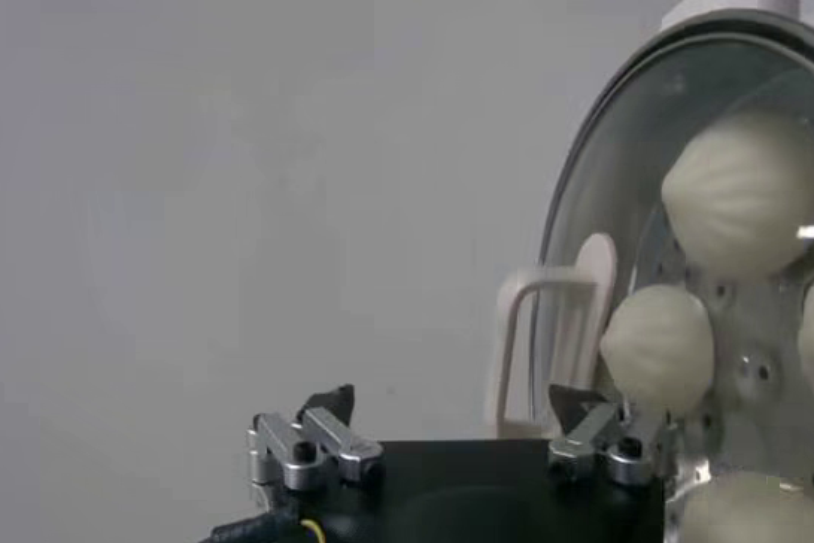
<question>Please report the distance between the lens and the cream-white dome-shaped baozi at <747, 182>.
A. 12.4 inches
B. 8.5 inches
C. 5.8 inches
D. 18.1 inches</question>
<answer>B. 8.5 inches</answer>
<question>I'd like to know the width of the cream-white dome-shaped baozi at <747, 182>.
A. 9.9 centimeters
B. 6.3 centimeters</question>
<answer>B. 6.3 centimeters</answer>
